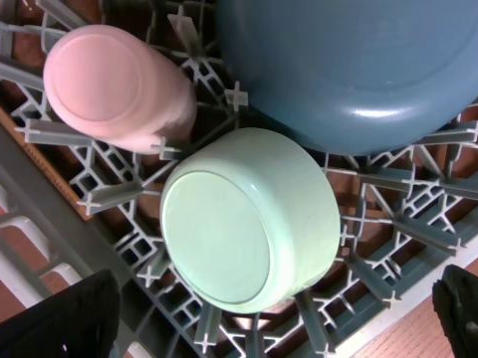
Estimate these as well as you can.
- Would the pink cup be in the half of this photo touching the neighbouring image if the neighbour went on the left?
- yes
- Is the horizontal gap from the pink cup to the right edge bigger than half the image width?
- yes
